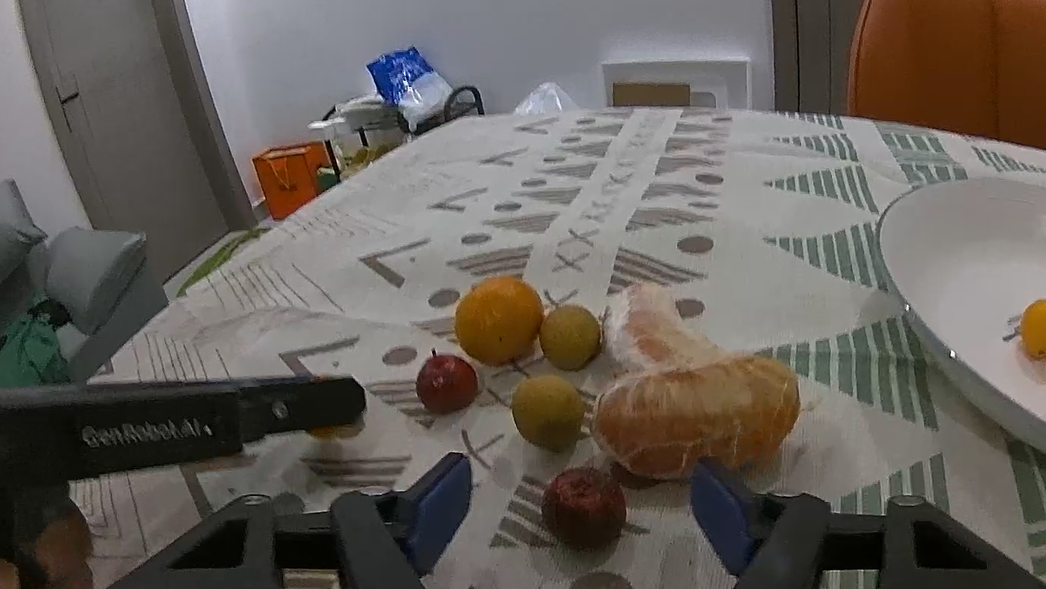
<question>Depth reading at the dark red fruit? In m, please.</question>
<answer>Depth: 0.162 m.</answer>
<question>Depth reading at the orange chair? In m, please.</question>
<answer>Depth: 0.535 m.</answer>
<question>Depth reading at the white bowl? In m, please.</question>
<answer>Depth: 0.240 m.</answer>
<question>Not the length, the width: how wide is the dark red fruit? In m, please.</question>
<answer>Looks like 0.026 m.</answer>
